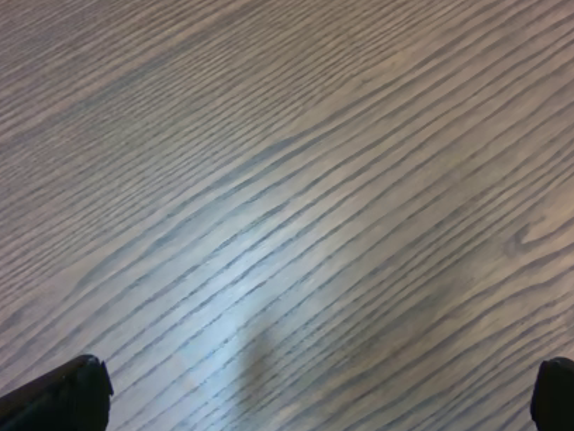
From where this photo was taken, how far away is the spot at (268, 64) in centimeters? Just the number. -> 27.4
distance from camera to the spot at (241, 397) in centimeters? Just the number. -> 23.8
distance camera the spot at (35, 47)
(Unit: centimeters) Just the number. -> 28.4
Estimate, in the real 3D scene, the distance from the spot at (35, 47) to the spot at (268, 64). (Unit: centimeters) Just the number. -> 14.0
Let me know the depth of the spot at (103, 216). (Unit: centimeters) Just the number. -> 26.1
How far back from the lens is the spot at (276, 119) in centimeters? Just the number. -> 26.7
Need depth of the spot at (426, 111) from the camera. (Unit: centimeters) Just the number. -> 26.2
